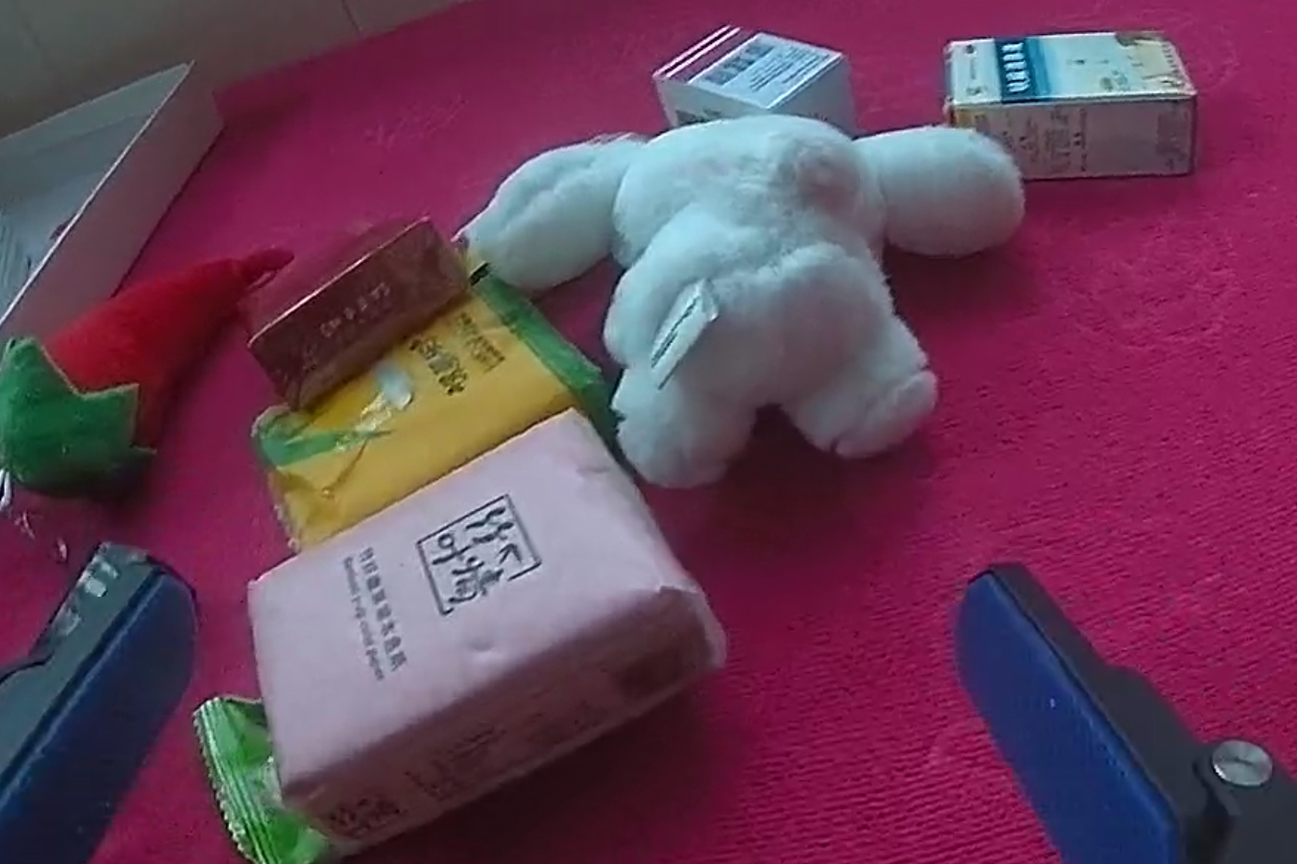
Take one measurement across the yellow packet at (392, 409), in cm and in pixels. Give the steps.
Physical size ≈ 7.5 cm
Edges: (260, 462), (565, 341)
Size in pixels = √((565 - 260)² + (462 - 341)²) = 328 px
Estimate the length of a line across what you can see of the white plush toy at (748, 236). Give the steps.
Physical size ≈ 5.8 cm
Edges: (728, 119), (780, 415)
Size in pixels = √((780 - 728)² + (415 - 119)²) = 301 px
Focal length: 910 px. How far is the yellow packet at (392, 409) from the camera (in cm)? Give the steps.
Distance from the camera = focal length × physical size / size in pixels = 910 × 7.5 / 328 = 20.8 cm
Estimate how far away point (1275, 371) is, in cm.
15.0
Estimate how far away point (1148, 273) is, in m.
0.183
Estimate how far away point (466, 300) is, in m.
0.215
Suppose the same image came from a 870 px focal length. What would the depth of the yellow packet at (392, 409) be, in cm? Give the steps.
Distance from the camera = focal length × physical size / size in pixels = 870 × 7.5 / 328 = 19.9 cm
